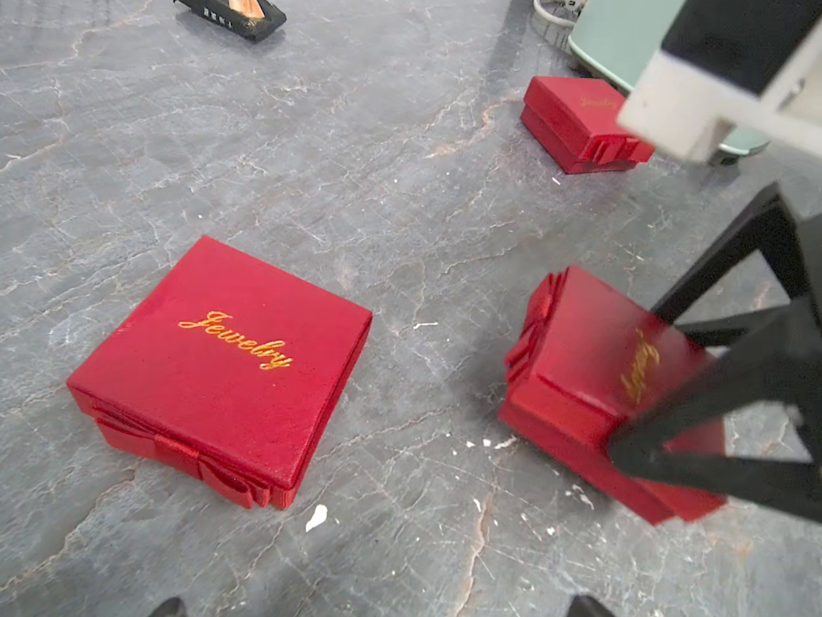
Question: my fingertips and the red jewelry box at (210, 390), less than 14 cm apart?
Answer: Yes

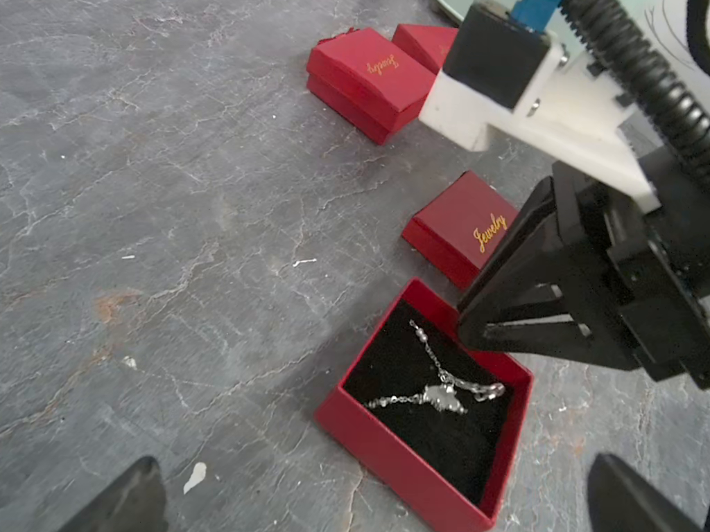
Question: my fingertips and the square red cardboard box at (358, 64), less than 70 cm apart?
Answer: Yes

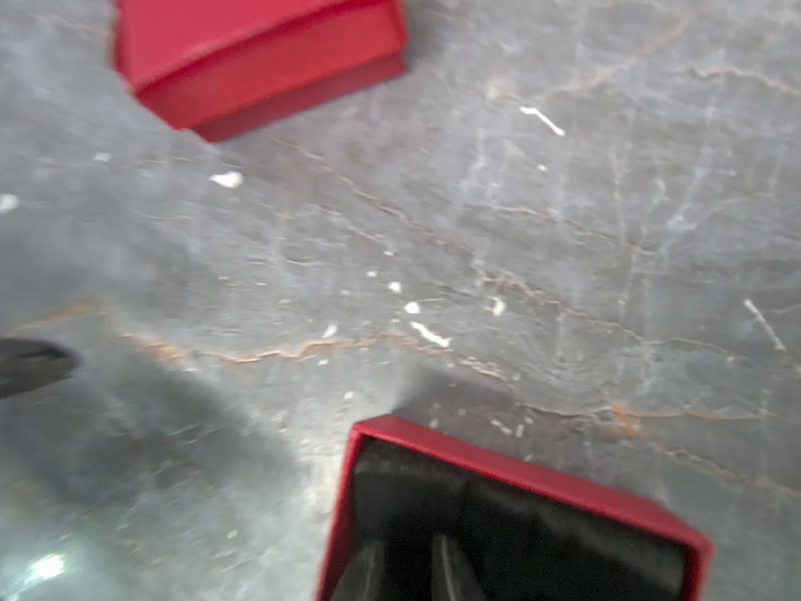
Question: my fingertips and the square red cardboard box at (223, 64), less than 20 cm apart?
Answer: Yes

